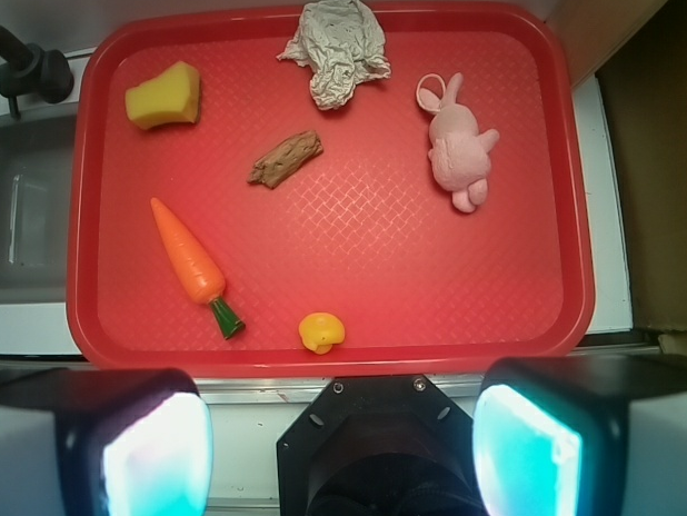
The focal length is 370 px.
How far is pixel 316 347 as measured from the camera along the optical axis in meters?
0.271

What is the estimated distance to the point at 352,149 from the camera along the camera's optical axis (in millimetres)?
305

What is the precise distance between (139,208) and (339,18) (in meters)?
0.234

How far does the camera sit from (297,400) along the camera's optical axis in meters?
0.283

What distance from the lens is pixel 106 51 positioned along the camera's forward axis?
0.304 metres

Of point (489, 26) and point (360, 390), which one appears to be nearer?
point (360, 390)

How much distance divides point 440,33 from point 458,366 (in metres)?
0.283

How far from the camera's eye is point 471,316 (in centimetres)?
29.2

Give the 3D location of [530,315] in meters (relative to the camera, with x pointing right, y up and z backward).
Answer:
(0.150, -0.046, -0.292)

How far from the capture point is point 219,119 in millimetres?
308

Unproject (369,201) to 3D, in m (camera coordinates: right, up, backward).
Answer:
(0.021, 0.046, -0.301)

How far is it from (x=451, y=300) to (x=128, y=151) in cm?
30.1

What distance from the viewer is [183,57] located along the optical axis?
1.032 ft

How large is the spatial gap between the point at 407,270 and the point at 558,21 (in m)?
0.256

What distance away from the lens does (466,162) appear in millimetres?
275

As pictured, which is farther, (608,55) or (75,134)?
(75,134)

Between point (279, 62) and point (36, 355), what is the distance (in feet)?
1.093

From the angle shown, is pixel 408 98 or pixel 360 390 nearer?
pixel 360 390

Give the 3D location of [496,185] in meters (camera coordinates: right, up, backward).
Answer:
(0.126, 0.060, -0.303)

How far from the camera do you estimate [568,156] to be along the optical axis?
0.293 metres

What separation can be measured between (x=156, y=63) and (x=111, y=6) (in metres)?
0.062
